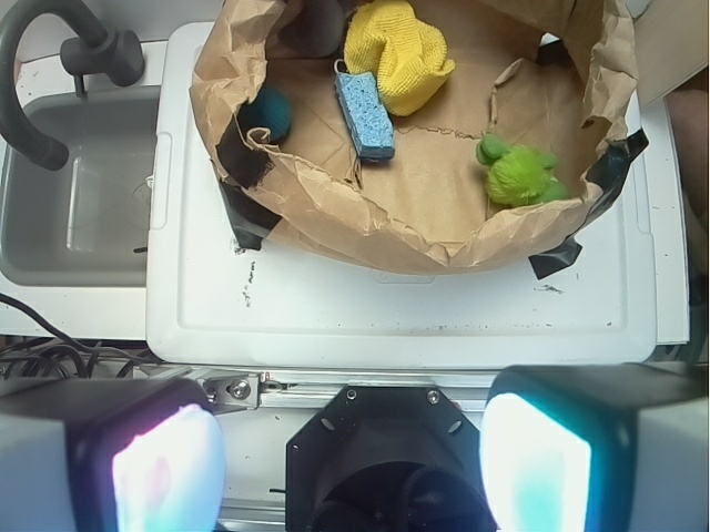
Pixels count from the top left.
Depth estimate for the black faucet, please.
Somewhere near 29.4 cm.
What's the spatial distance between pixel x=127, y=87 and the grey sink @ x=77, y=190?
About 12.7 cm.
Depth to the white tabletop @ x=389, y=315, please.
The white tabletop @ x=389, y=315 sits about 28.7 cm away.
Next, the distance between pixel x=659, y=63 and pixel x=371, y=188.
roughly 26.4 cm
